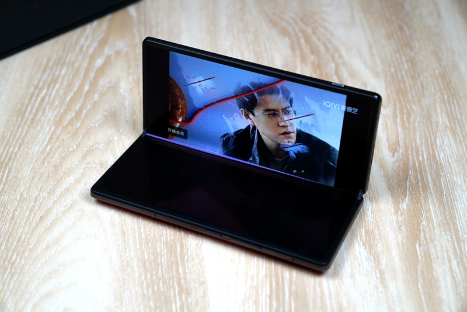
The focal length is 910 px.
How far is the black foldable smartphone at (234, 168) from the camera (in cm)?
56.8
